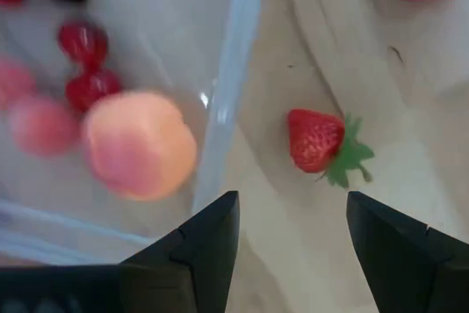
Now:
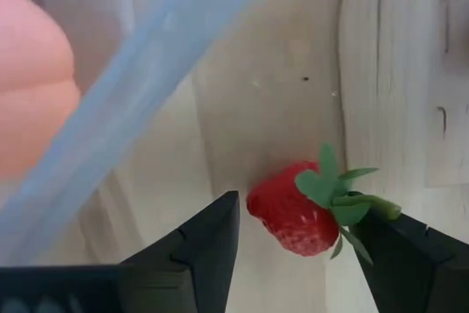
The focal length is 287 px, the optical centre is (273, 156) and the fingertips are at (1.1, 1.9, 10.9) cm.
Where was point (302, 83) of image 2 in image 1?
[289, 69]
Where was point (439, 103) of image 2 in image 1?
[389, 43]
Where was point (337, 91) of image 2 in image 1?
[314, 66]
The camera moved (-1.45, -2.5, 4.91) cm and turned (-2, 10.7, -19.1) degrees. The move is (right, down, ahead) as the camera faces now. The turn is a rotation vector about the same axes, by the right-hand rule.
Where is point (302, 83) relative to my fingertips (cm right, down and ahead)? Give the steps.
Same point in image 1: (289, 69)
Lens distortion: small
Corrected for the turn = (289, 69) rotated by (2, -10.7, 19.1) degrees = (266, 60)
Parallax in x = 266 − 302 = -36 px
Pixels from centre = 266 − 273 = -7 px
Depth = (focal length × move right − pixels from centre × move ahead) ÷ parallax = (287 × (-1.45) − (-7) × 4.91) ÷ (-36) = (-416.15 − (-34.37)) ÷ (-36) = -381.78 ÷ (-36) = 10.6 cm
Right of the camera = (x − centre x) × depth ÷ focal length = (302 − 273) × 10.6 ÷ 287 = 1.1 cm
Down from the camera = (y − centre y) × depth ÷ focal length = (83 − 156) × 10.6 ÷ 287 = -2.7 cm
From the fingertips = (right, down, depth) − fingertips = (1.1, -2.7, 10.6) − (1.1, 1.9, 10.9) = (0.0, -4.6, -0.3) cm
Would closing now pinch that exact spot? no
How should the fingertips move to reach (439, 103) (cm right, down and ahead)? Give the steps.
Same point in image 1: (389, 43)
Lens distortion: small
Corrected for the turn = (389, 43) rotated by (2, -10.7, 19.1) degrees = (362, 73)
Parallax in x = 362 − 439 = -77 px
Pixels from centre = 362 − 273 = 89 px
Depth = (focal length × move right − pixels from centre × move ahead) ÷ parallax = (287 × (-1.45) − 89 × 4.91) ÷ (-77) = (-416.15 − 436.99) ÷ (-77) = -853.14 ÷ (-77) = 11.1 cm
Right of the camera = (x − centre x) × depth ÷ focal length = (439 − 273) × 11.1 ÷ 287 = 6.4 cm
Down from the camera = (y − centre y) × depth ÷ focal length = (103 − 156) × 11.1 ÷ 287 = -2.0 cm
From the fingertips = (right, down, depth) − fingertips = (6.4, -2.0, 11.1) − (1.1, 1.9, 10.9) = (5.3, -3.9, 0.2) cm
Would closing now pinch that exact spot? no
